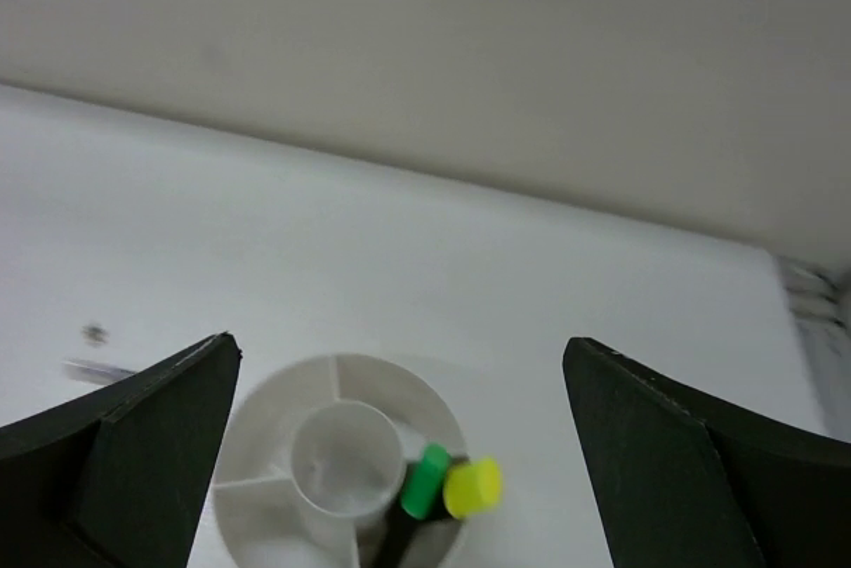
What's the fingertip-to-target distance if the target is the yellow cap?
Approx. 169 millimeters.

